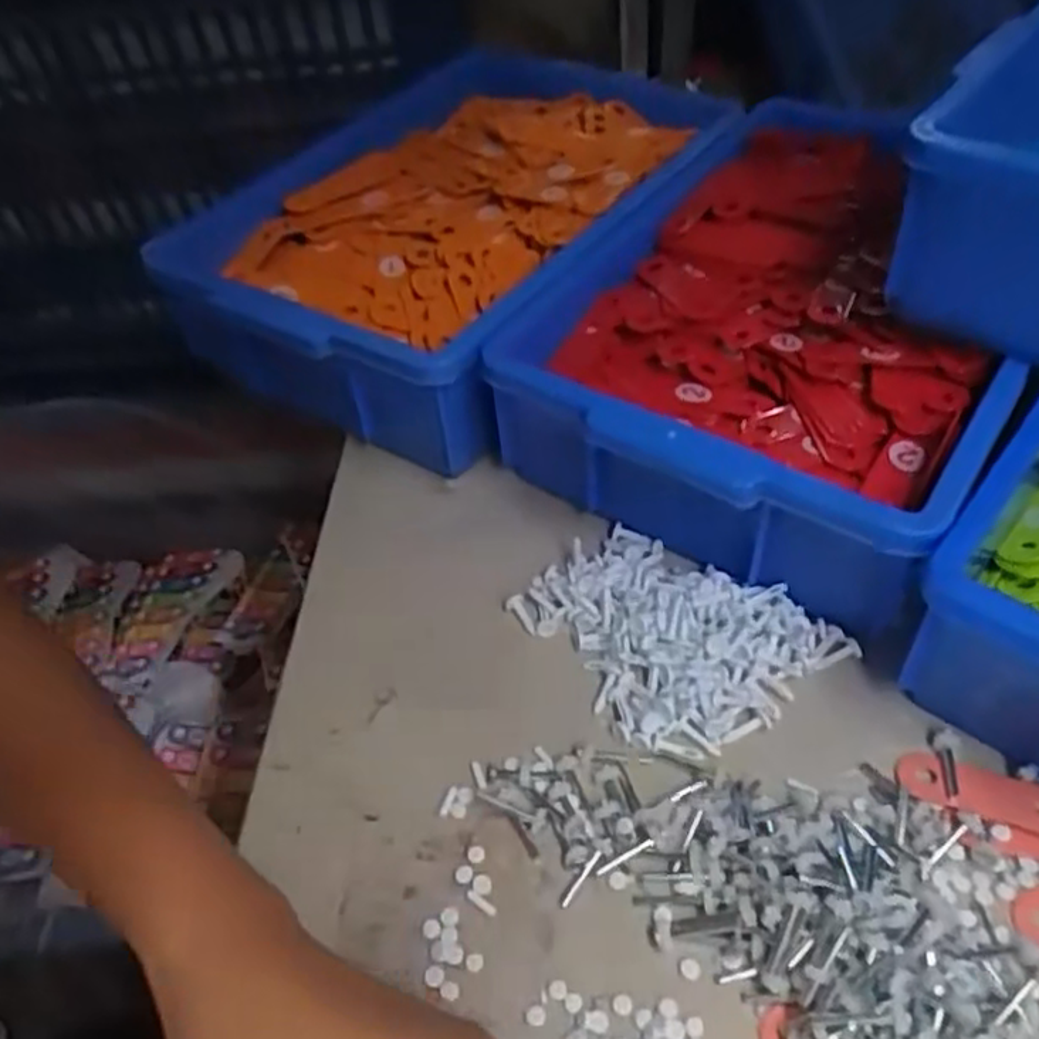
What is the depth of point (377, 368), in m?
0.57
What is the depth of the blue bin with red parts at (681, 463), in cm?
52.0
